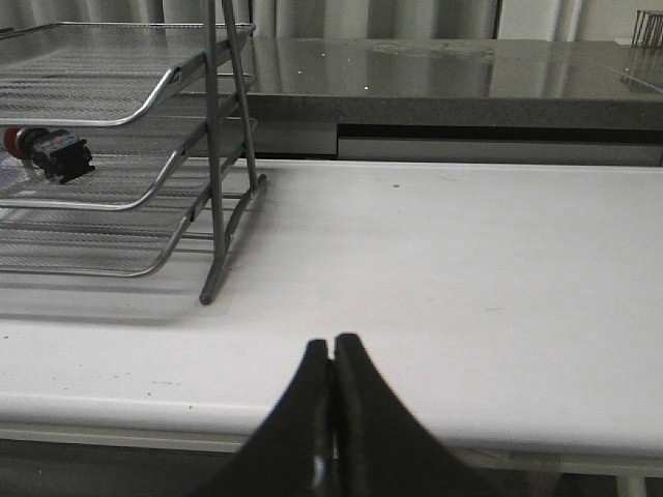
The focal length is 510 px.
**Which is at less depth: point (394, 130) or point (324, 367)?**
Point (324, 367)

**How far is point (299, 213) from where the picture was taken? I need it in inches.**
Roughly 23.4 inches

**Give the 3D distance separating the button seen at (47, 150) and point (324, 367). I need it in inches.**
Roughly 15.6 inches

